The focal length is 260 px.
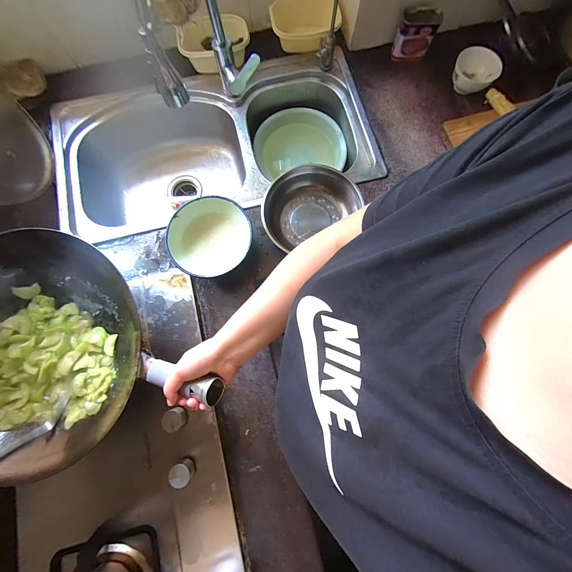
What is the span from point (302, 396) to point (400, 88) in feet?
2.797

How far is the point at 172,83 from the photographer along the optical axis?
1.686ft

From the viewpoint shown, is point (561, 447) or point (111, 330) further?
point (111, 330)

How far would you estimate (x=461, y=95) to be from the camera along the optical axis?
0.696 metres

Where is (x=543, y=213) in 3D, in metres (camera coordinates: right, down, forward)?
(0.138, -0.039, 0.140)

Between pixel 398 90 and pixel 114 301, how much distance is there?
874 millimetres

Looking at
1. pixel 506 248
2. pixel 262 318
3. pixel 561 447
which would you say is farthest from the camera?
pixel 262 318

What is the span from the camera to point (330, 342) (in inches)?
9.22

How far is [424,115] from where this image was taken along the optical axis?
2.295 feet

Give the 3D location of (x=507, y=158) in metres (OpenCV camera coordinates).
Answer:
(0.138, -0.080, 0.163)

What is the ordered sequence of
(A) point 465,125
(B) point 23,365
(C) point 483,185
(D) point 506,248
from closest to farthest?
(D) point 506,248
(C) point 483,185
(B) point 23,365
(A) point 465,125

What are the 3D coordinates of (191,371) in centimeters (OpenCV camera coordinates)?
(-11.7, 10.6, 32.6)

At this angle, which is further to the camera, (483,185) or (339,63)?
(339,63)

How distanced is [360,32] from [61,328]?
983mm

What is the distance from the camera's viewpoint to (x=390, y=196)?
0.263 m

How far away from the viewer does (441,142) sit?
0.676m

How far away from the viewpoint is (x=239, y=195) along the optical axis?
0.661 meters

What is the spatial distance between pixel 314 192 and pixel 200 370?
0.485m

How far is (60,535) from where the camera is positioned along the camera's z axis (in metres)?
0.495

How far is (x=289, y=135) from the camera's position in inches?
33.67

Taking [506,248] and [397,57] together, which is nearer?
[506,248]

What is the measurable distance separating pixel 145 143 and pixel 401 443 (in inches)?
39.25

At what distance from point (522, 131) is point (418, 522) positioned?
23.6cm
